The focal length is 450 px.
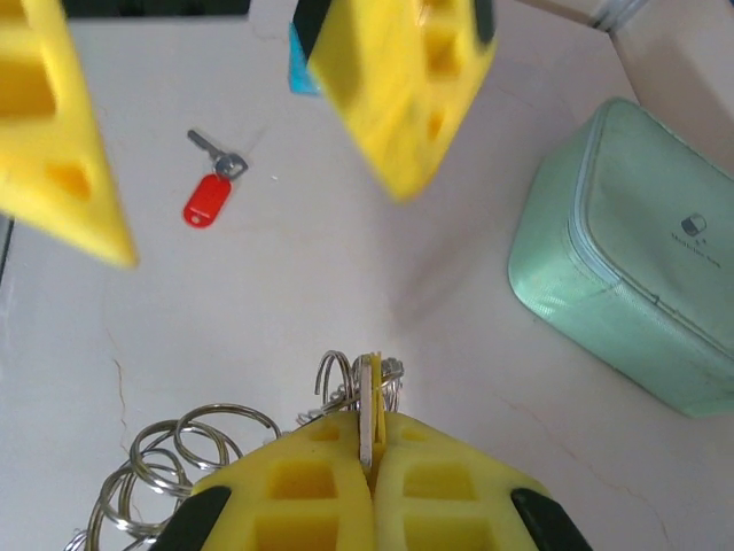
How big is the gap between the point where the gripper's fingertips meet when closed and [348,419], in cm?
1.1

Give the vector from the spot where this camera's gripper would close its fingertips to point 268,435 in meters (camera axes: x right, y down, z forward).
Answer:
(-0.061, 0.066, 0.187)

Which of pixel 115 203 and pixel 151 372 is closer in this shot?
pixel 115 203

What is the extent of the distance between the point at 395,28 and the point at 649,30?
0.793 meters

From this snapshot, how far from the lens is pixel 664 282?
35.2cm

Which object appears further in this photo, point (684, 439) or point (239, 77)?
point (684, 439)

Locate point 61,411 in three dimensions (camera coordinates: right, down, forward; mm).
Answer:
(-167, 75, 245)

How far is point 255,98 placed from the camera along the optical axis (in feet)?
1.264

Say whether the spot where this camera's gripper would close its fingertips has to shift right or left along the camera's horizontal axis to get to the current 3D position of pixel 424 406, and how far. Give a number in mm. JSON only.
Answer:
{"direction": "right", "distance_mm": 43}

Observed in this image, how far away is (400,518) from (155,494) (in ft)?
0.794

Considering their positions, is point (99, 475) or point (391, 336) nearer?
point (99, 475)

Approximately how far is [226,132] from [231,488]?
0.343m

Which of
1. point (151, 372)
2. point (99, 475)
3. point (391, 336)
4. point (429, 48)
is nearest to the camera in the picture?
point (429, 48)

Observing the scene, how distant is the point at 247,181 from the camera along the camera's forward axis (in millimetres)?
349

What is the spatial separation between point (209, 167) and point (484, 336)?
0.257 m

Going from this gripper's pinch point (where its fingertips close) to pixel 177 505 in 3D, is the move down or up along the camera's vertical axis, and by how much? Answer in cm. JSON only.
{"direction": "down", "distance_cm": 9.3}

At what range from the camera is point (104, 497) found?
0.761 ft

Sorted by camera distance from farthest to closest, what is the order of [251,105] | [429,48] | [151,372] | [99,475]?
1. [251,105]
2. [151,372]
3. [99,475]
4. [429,48]

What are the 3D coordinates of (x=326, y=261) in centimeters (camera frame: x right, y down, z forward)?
(-2.9, -1.1, 34.7)

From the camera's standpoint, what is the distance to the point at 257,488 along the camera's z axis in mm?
64

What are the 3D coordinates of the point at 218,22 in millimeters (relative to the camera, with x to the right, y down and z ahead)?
(-133, -229, 405)

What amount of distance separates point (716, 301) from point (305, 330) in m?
0.335

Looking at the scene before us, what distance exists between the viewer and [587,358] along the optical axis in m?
0.408

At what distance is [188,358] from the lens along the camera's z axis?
281mm

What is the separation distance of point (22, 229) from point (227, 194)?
128mm

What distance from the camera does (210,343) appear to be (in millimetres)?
290

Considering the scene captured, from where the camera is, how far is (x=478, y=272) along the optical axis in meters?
0.401
